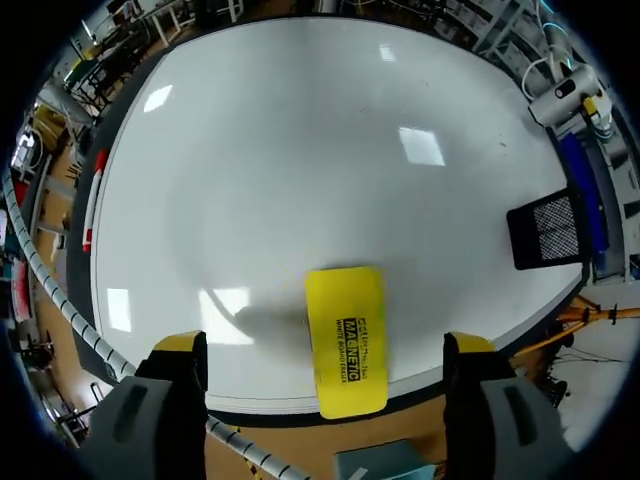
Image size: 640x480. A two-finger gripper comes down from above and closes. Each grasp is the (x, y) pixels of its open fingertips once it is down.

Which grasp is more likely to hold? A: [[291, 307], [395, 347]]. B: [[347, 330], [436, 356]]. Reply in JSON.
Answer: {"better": "A", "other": "finger_hits_object"}

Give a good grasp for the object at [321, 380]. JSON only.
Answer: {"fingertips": [[296, 347], [392, 336]]}

